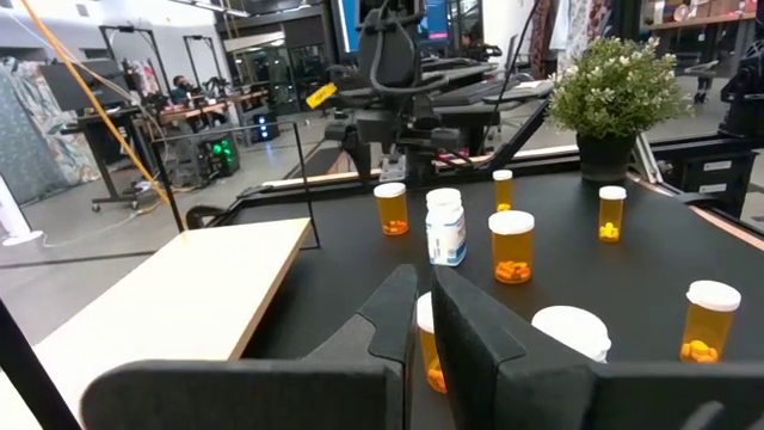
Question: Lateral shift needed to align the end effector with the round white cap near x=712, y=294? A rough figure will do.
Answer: Right by 21 cm

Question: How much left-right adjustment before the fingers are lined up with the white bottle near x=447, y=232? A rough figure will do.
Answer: Right by 6 cm

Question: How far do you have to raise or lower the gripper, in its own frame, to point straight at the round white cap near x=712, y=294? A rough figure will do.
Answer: Down by 8 cm

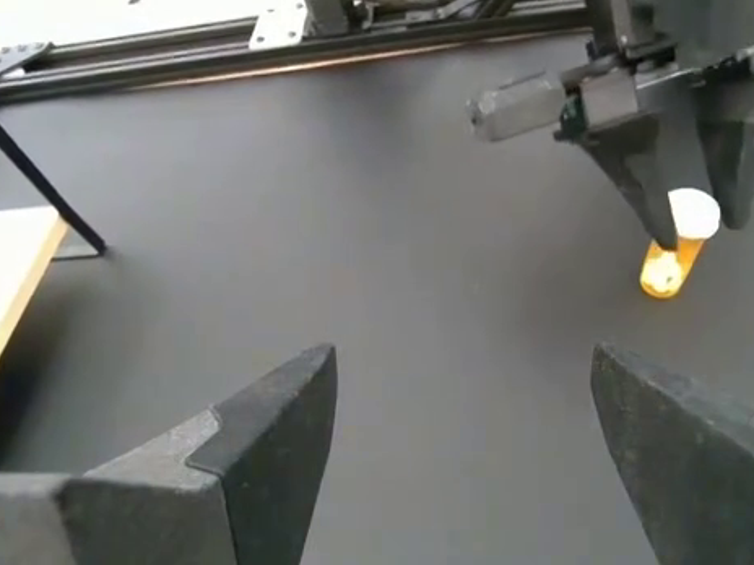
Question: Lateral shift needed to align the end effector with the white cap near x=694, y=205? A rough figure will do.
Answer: Right by 13 cm

